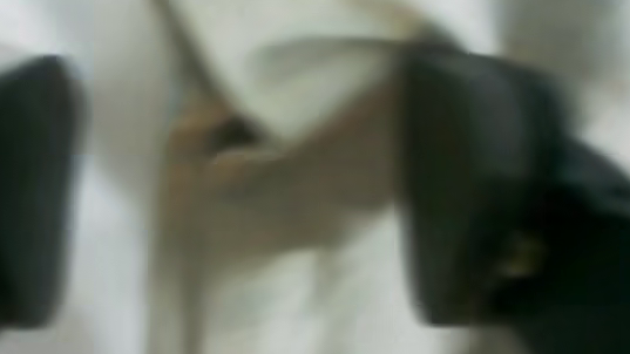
range to the spot at pixel (96, 117): 132 millimetres.
range to the spot at pixel (487, 102): 86 millimetres.
range to the spot at pixel (117, 317): 151 millimetres.
range to the spot at pixel (519, 121): 85 millimetres.
range to the spot at pixel (27, 29): 129 millimetres.
range to the spot at pixel (79, 313): 150 millimetres.
depth to the spot at pixel (533, 294): 89 millimetres.
